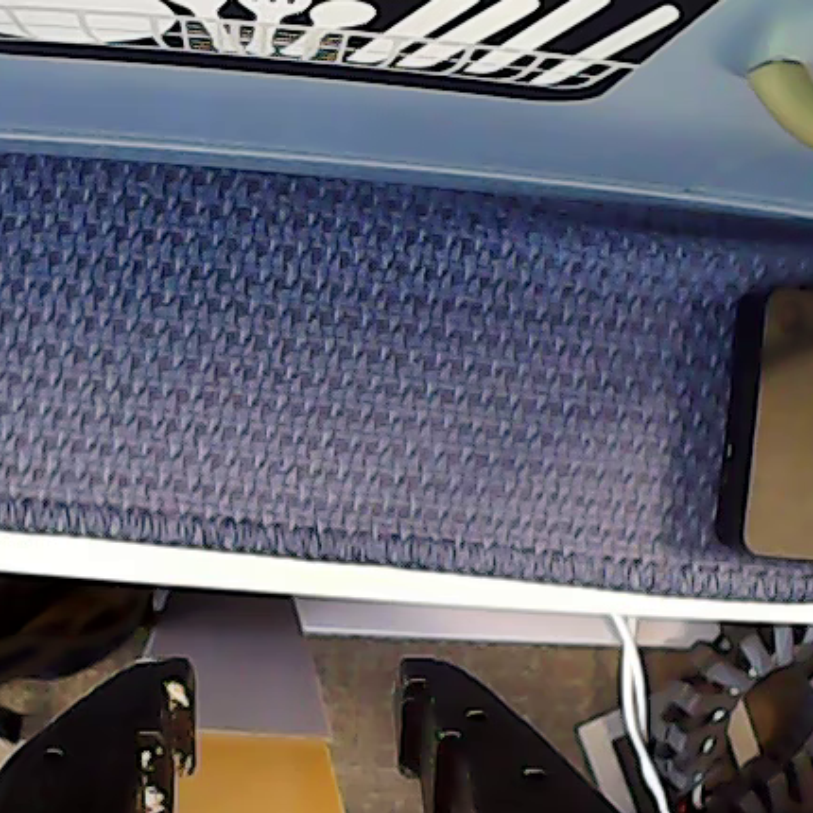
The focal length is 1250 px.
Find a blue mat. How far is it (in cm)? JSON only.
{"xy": [203, 341], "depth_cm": 23.3}
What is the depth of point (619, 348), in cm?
23.4
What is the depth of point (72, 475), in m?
0.236
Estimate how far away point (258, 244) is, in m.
0.231
